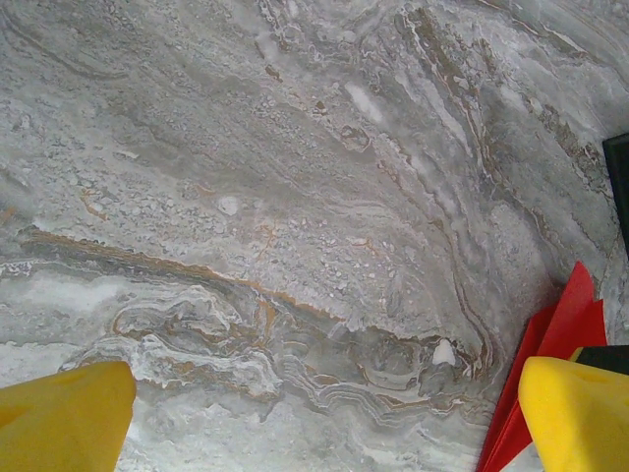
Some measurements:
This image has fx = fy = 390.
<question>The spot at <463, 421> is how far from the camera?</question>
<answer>27.4 cm</answer>
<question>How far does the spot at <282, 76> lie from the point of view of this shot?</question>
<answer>22.5 cm</answer>
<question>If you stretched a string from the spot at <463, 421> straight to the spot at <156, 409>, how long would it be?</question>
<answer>20.9 cm</answer>
